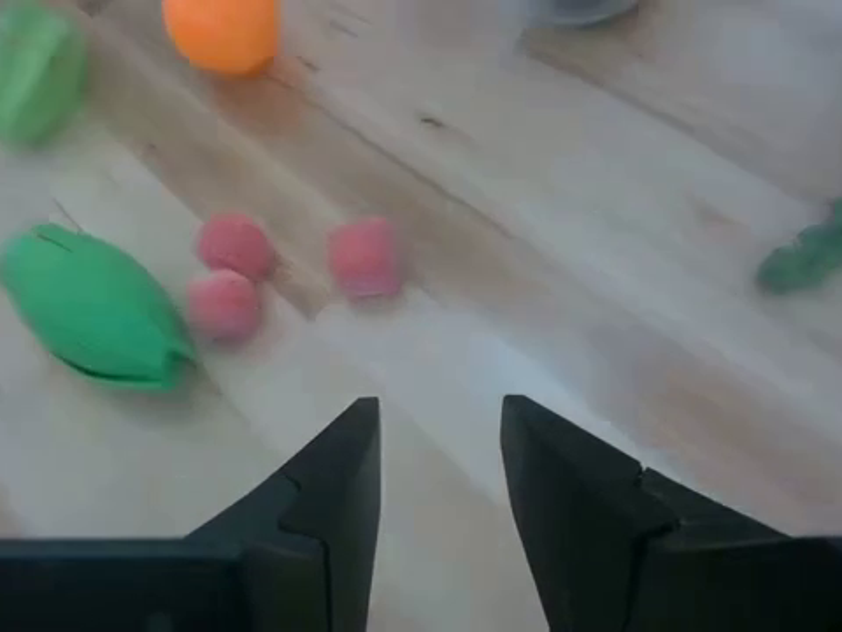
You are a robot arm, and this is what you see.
Suppose the round orange fruit seen at [220, 28] leans over sideways onto the green vegetable seen at [92, 301]. Which side of the round orange fruit seen at [220, 28] should be propped, left or right, camera's view?
left
Looking from the camera, on which side of the green vegetable seen at [92, 301] would you fail to find the round orange fruit seen at [220, 28], left or right?
left
If the screen darkens row by row starting at the bottom, which of the round orange fruit seen at [220, 28] or the green vegetable seen at [92, 301] goes dark first?
the green vegetable
